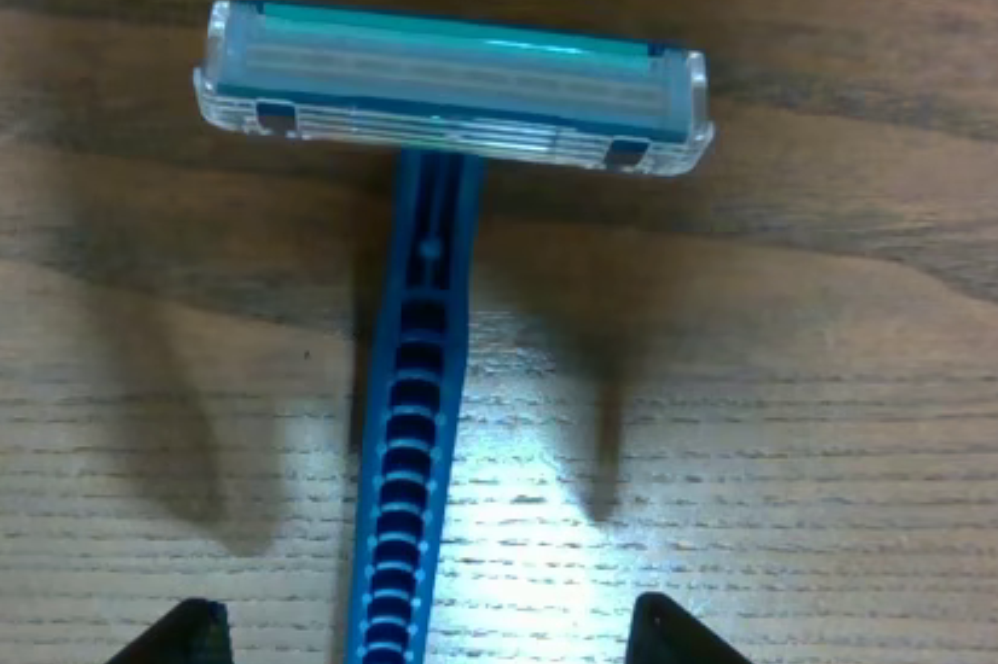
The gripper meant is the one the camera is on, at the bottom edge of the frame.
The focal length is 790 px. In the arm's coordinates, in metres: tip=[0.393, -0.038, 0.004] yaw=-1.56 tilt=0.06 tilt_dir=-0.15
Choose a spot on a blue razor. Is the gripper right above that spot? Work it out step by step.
Blue razor: at (407, 406)
Going straight down, the gripper lands at: (399, 605)
Error right in the image ~ 0.001 m
Error up in the image ~ 0.029 m
Image right, in the arm's axes = (cos(yaw), sin(yaw)) = (cos(-1.56), sin(-1.56)) = (0.011, -1.000)
Image up, in the arm's axes = (-sin(yaw), cos(yaw)) = (1.000, 0.011)
Move = error right * image right + error up * image up = 0.001 * (0.011, -1.000) + 0.029 * (1.000, 0.011) = (0.029, -0.001) m
Target = tip + move = (0.393, -0.038) + (0.029, -0.001) = (0.422, -0.039) m
Length of the move = sqrt(0.029**2 + (-0.001)**2) = 0.029 m
Lined up (within 0.02 m)? 0.029 >= 0.02, so no
